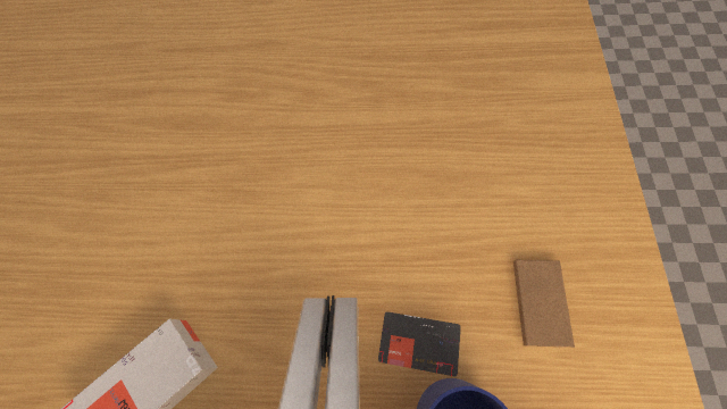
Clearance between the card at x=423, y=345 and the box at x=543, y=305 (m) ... 0.07
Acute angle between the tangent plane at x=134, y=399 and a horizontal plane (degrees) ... 0
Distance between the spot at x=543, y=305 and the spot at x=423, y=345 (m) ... 0.14
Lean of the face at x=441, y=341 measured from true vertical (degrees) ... 90
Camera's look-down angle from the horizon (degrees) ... 68
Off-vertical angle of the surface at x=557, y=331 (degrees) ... 90
